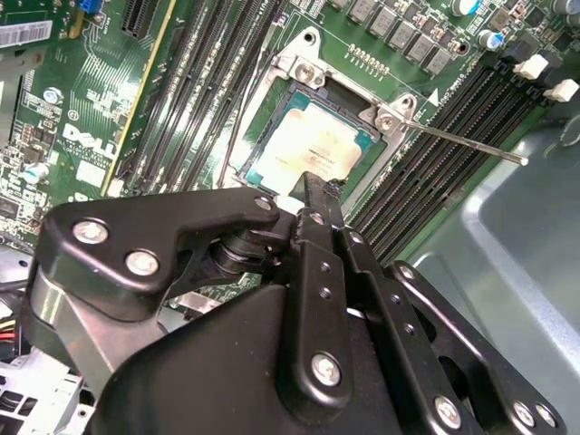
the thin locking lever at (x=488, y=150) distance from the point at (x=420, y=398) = 91 millimeters
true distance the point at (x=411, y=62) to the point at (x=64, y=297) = 162 millimeters
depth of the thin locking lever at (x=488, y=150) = 123 millimeters
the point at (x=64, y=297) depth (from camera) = 65 millimeters
